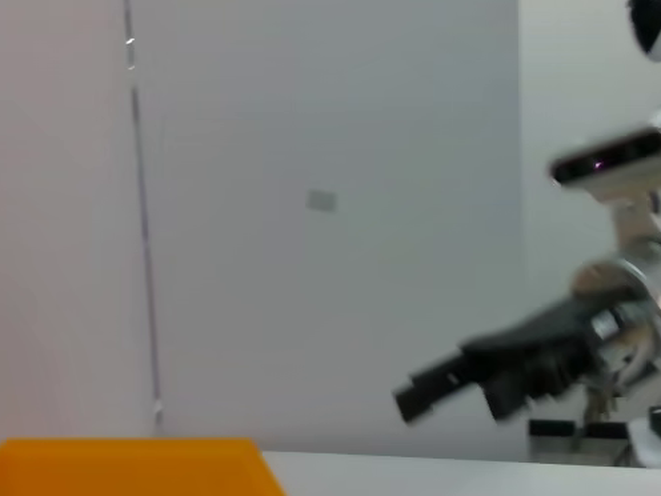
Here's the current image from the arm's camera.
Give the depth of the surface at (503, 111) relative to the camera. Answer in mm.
Approx. 775mm.
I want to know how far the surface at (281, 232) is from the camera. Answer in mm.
Approx. 840mm.
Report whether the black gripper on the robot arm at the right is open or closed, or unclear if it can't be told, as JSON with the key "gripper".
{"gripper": "unclear"}
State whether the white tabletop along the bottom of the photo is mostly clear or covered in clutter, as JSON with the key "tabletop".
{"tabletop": "mostly clear"}
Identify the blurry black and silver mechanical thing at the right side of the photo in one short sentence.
It is a robot arm with a black gripper.
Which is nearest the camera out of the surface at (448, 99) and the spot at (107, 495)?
The spot at (107, 495).
